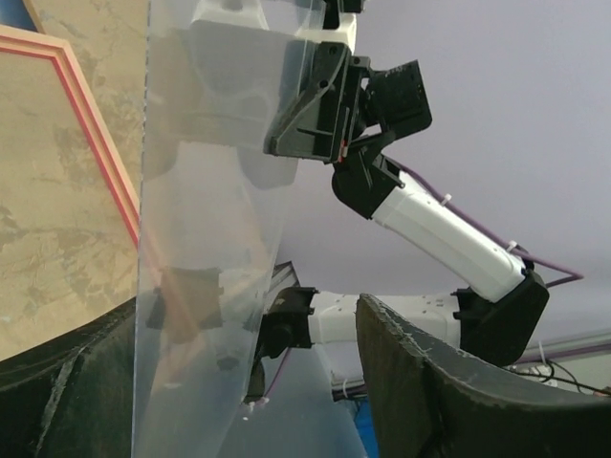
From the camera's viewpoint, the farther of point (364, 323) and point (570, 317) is point (570, 317).
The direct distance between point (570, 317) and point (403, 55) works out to 55.9 centimeters.
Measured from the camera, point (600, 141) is 69.0 centimeters away.
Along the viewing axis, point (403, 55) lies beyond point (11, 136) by 34.6 centimeters.
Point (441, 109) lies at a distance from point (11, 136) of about 66.1 centimeters.
